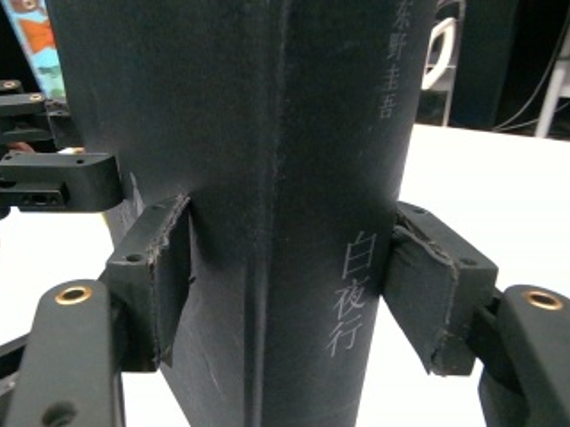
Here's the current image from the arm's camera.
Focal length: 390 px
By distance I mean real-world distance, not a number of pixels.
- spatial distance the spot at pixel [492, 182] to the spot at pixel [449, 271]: 32 centimetres
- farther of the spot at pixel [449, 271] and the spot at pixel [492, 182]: the spot at pixel [492, 182]
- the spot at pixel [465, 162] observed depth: 39 centimetres
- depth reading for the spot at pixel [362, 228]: 8 centimetres
